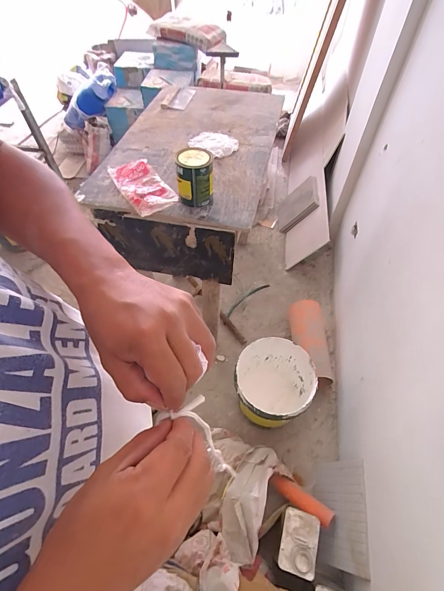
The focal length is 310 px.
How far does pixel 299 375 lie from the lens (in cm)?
134.5

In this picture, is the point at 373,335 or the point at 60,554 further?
the point at 373,335

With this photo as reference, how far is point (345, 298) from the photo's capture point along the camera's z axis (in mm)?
1401

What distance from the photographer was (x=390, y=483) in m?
1.006

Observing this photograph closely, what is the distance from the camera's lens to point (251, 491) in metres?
1.016

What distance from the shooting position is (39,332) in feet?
0.845

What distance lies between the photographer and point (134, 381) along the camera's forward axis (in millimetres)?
246

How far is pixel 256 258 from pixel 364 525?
1.432 metres

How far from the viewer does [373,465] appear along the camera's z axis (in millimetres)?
1049

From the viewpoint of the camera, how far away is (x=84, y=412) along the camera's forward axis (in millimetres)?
274

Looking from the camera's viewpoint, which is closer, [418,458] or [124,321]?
[124,321]

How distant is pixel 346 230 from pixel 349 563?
1363 mm

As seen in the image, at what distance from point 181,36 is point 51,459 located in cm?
277.9

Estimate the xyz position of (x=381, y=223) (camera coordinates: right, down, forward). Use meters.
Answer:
(0.706, -0.320, 1.360)

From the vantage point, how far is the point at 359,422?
1127 millimetres

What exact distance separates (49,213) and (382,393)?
3.818 ft

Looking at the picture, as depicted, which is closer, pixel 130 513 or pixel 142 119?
pixel 130 513

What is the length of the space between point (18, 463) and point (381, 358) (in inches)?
45.03

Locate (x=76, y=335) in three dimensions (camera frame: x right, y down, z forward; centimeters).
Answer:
(-14.0, 3.8, 29.5)

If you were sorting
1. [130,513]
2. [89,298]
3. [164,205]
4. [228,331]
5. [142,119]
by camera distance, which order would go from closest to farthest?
1. [130,513]
2. [89,298]
3. [164,205]
4. [142,119]
5. [228,331]

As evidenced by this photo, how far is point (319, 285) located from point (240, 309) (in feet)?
1.634

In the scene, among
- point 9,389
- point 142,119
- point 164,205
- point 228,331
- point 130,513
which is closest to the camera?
point 130,513

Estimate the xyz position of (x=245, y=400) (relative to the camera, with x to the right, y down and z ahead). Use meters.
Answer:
(0.084, 0.383, 1.122)
